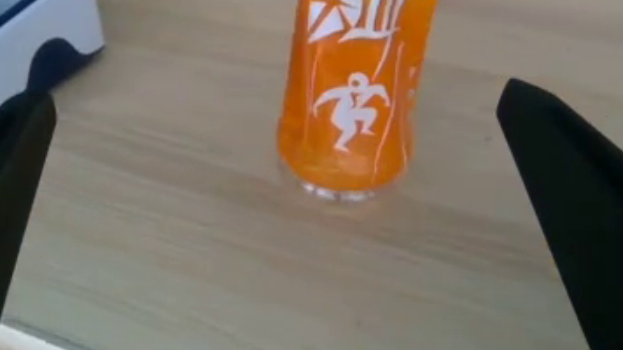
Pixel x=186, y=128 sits thirty-five centimetres from the camera.
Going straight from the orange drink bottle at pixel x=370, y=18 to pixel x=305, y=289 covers thirteen centimetres.
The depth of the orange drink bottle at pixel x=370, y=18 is twenty-three centimetres.
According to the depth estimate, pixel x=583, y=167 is ten centimetres from the camera.
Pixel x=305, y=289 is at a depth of twenty-eight centimetres.
